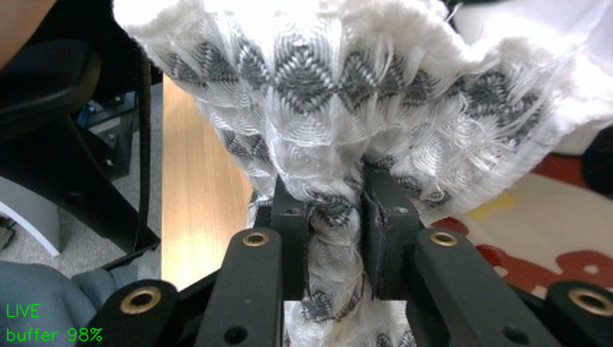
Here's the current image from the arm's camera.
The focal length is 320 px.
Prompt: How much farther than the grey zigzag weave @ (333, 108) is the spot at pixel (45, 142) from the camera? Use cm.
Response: 21.8cm

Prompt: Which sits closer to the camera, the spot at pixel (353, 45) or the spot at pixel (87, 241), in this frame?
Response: the spot at pixel (353, 45)

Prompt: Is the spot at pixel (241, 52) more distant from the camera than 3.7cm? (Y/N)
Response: Y

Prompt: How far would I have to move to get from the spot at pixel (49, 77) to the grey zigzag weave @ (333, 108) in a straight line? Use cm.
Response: 27.7cm

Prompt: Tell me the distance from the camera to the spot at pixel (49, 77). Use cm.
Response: 24.4cm

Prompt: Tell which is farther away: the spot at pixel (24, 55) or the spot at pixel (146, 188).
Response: the spot at pixel (146, 188)

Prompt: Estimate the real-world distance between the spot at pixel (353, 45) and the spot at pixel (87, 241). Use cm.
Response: 130.0cm

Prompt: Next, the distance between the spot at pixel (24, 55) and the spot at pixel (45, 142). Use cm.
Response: 7.5cm

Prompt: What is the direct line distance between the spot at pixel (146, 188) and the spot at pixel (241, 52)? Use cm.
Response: 36.4cm

